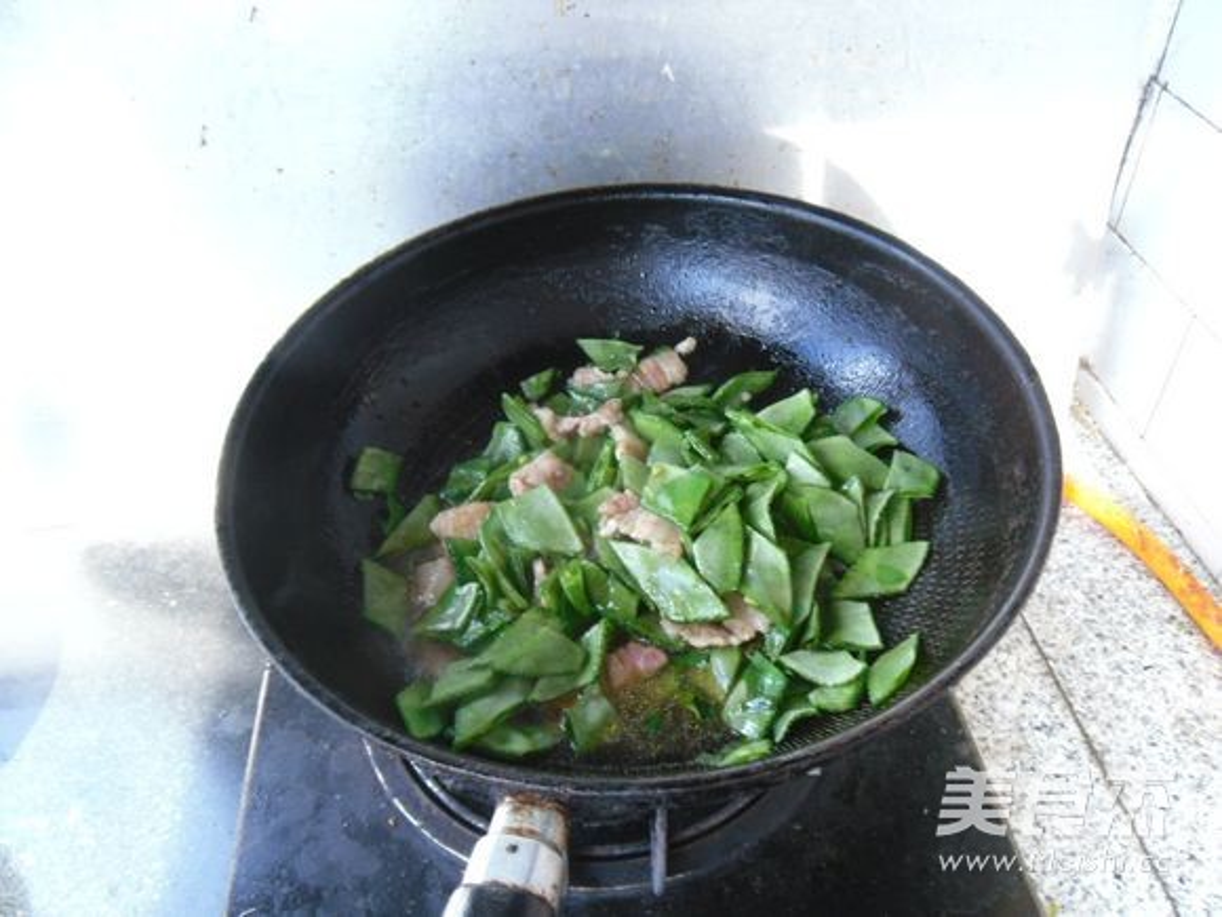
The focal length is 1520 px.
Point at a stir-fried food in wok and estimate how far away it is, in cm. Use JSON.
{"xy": [649, 566], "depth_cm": 58.4}
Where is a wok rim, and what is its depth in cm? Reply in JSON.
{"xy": [696, 772], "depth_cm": 48.2}
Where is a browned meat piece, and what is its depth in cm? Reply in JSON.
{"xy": [723, 629], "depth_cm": 57.8}
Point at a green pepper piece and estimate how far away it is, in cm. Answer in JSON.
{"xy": [671, 584], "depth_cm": 58.0}
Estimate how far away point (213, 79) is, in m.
0.63
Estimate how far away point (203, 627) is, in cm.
72.2
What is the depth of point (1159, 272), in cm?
68.9
